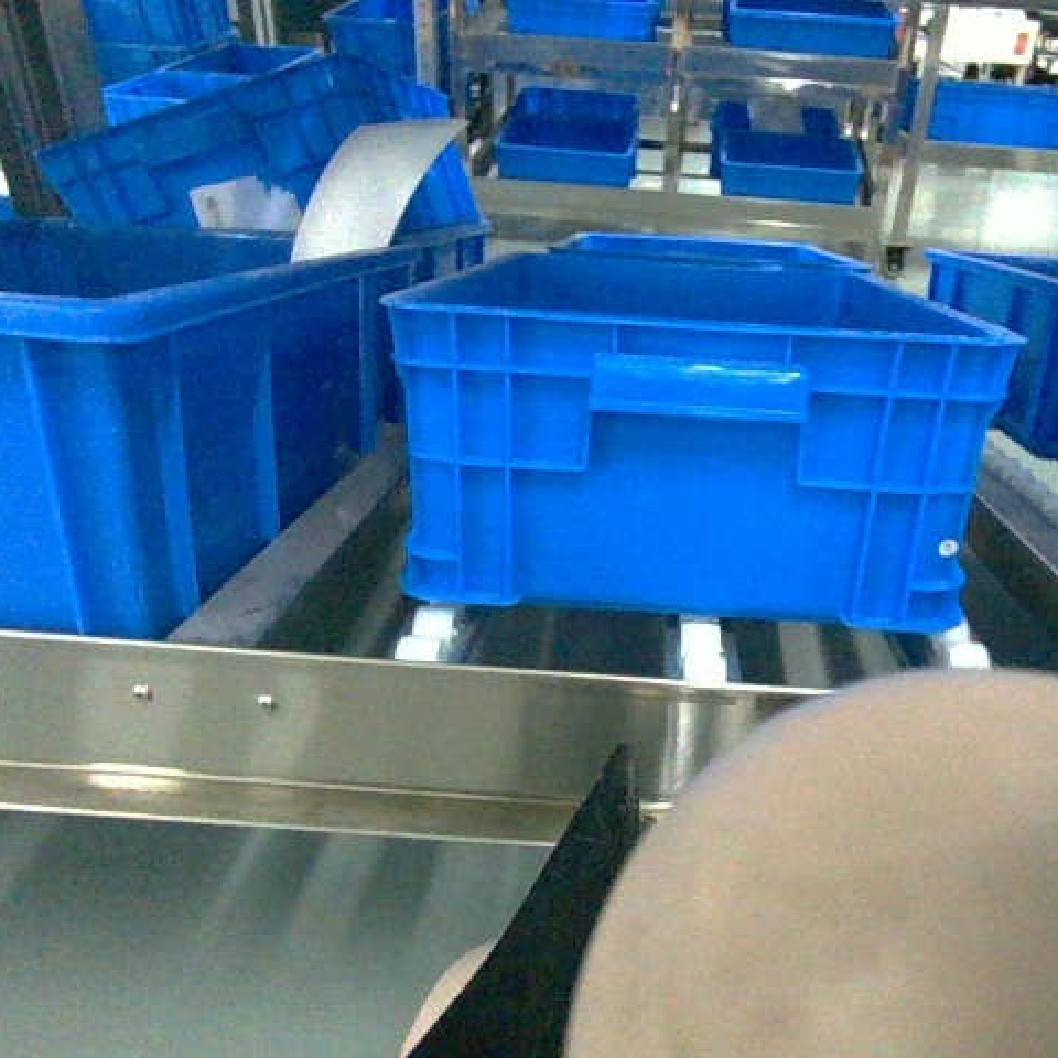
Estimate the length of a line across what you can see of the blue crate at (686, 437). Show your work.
Actual size ≈ 29.1 cm
Endpoints: (408, 421), (980, 455)
Size in the image = √((980 − 408)² + (455 − 421)²) = 573 px
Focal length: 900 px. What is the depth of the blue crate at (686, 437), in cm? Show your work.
Distance = focal length × actual size / size in the image = 900 × 29.1 / 573 = 45.7 cm
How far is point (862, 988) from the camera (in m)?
0.063
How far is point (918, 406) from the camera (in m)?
0.443
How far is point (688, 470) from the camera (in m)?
0.462
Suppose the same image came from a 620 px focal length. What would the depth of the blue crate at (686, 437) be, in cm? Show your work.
Distance = focal length × actual size / size in the image = 620 × 29.1 / 573 = 31.5 cm
